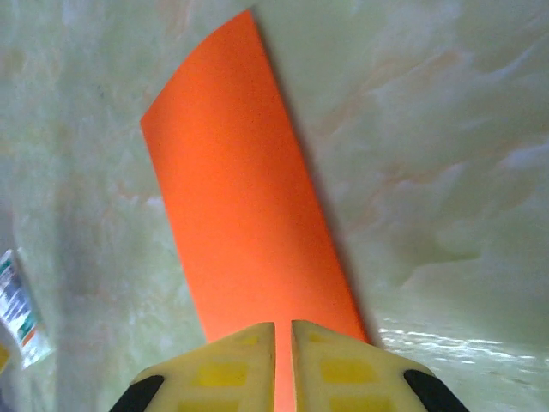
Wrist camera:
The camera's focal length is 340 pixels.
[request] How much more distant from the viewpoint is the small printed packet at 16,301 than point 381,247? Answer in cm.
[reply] 25.9 cm.
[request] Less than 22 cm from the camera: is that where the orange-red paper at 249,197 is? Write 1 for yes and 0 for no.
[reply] 1
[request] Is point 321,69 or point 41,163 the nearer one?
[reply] Point 321,69.
